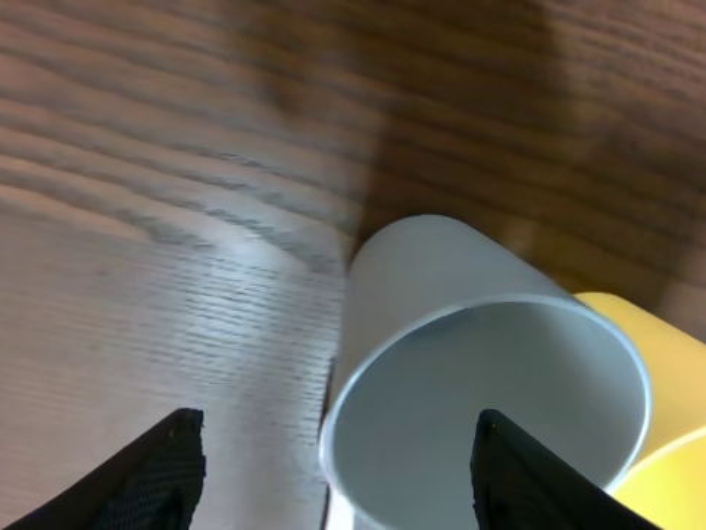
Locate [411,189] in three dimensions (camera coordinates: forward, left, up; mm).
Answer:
(176, -21, 28)

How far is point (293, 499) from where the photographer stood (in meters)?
0.238

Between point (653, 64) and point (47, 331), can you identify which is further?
point (47, 331)

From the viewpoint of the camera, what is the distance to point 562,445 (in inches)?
5.41

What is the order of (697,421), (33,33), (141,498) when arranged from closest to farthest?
(141,498) < (697,421) < (33,33)

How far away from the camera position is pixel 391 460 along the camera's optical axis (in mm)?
138

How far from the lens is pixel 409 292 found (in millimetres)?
115

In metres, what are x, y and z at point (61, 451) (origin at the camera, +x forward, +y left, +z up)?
(0.215, 0.137, -0.087)

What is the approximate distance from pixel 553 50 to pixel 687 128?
0.194ft

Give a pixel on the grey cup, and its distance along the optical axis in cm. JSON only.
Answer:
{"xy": [481, 390], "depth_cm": 16.4}

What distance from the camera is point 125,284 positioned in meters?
0.183

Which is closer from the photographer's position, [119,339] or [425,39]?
[425,39]

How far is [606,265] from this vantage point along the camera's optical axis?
0.195 metres

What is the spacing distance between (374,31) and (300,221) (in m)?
0.069

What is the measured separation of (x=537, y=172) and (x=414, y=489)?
0.117m

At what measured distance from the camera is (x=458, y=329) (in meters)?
0.190

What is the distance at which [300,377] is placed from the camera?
0.680 ft

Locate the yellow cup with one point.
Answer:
[694,440]

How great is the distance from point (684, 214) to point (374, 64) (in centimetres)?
13.3
